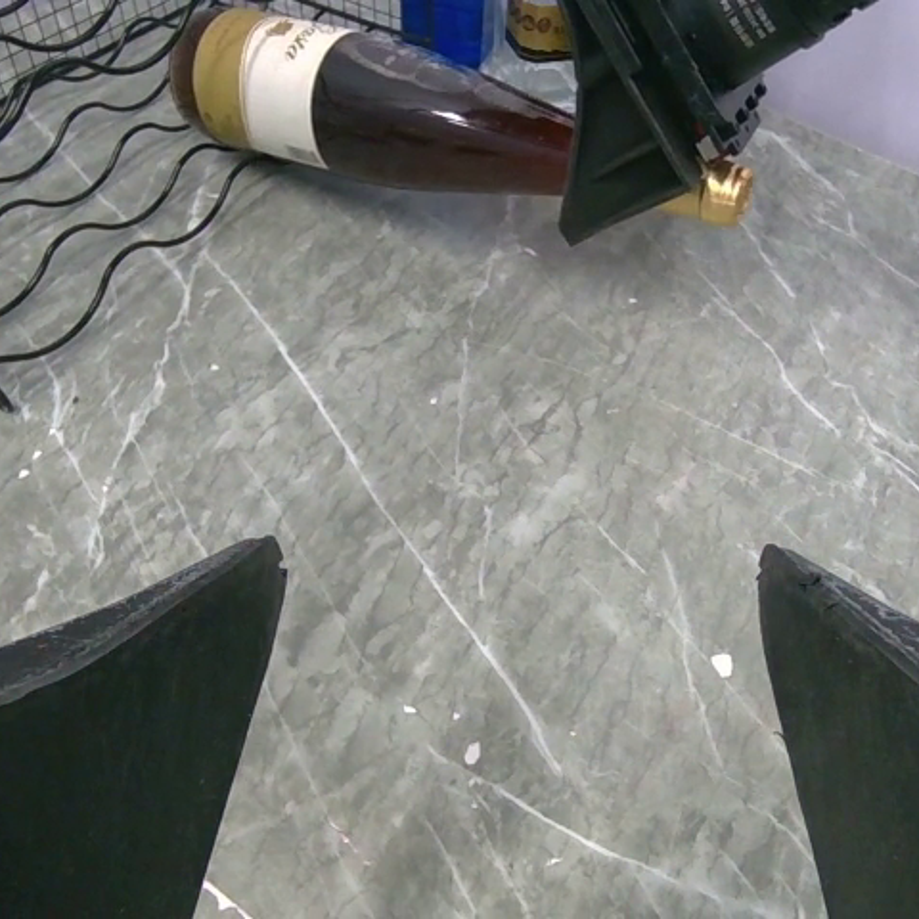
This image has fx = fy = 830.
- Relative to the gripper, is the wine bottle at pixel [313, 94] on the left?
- yep
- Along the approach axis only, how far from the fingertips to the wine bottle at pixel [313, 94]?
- 32.7 centimetres
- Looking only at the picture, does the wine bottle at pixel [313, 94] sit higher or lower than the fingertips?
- higher
